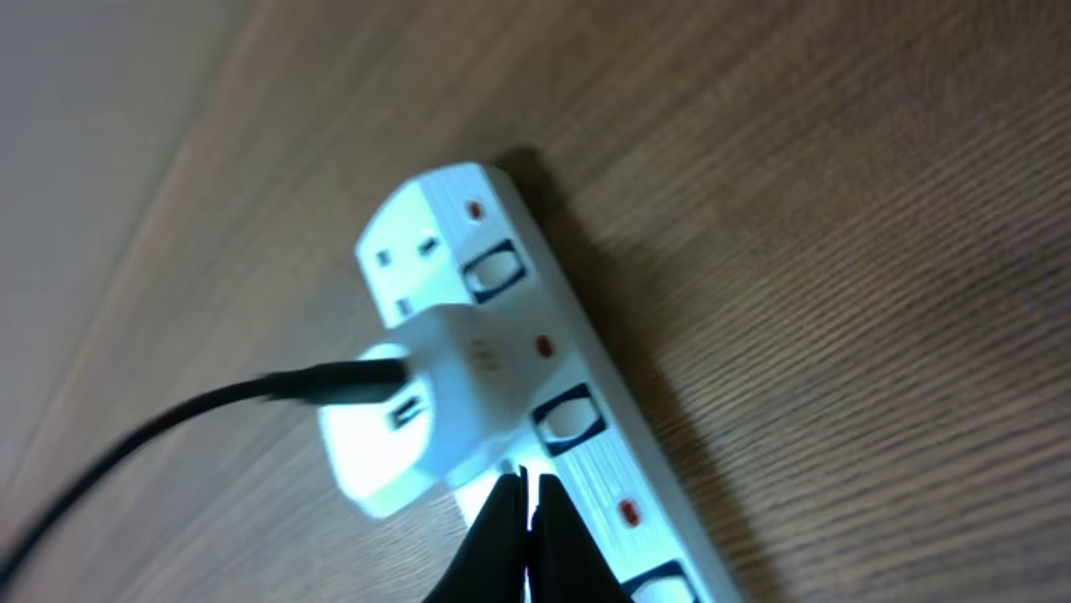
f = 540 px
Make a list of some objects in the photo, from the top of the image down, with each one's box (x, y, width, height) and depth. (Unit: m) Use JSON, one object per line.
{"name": "white power strip", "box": [321, 162, 420, 441], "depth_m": 0.190}
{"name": "black cable", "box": [0, 360, 408, 241], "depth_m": 0.140}

